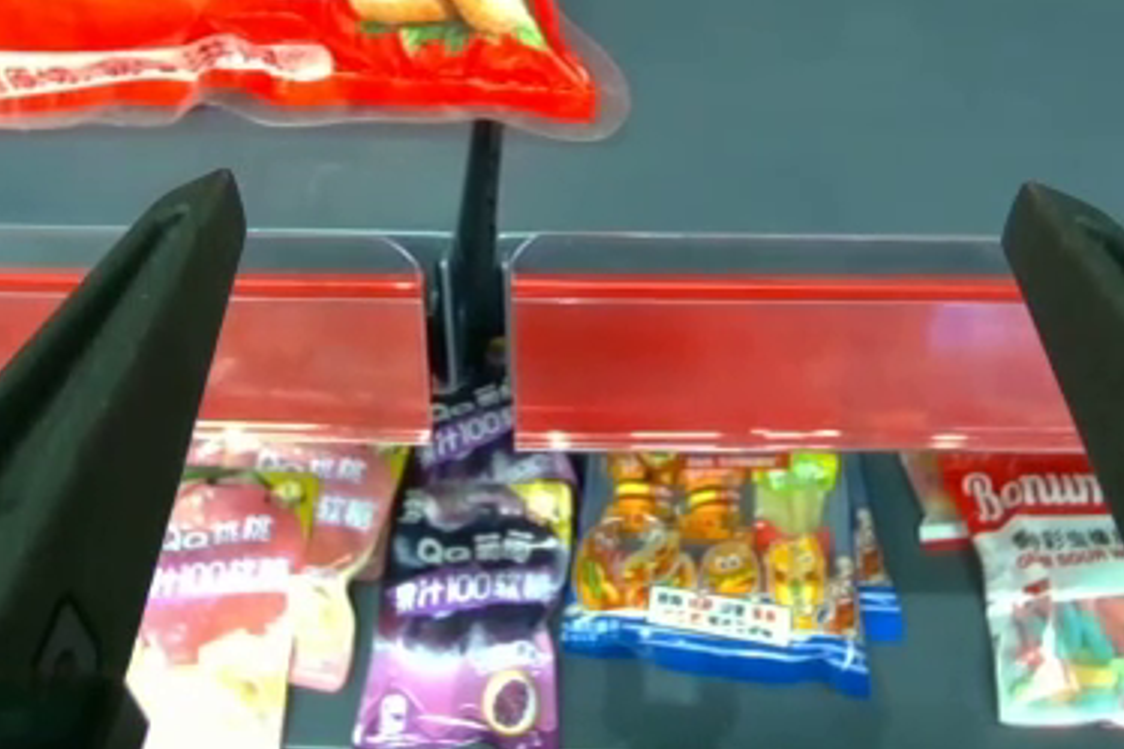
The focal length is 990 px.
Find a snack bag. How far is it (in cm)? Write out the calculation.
Pixel: (716, 585)
Endpoints: (584, 537), (855, 576)
Span in pixels = sqrt((855 - 584)^2 + (576 - 537)^2) = 274 px
True span: about 16.3 cm
Depth = focal length * true span / span in pixels = 990 * 16.3 / 274 = 58.9 cm
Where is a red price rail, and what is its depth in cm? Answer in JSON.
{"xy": [749, 341], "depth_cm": 21.8}
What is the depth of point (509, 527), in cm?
63.1
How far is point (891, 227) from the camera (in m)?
0.227
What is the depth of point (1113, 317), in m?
0.103
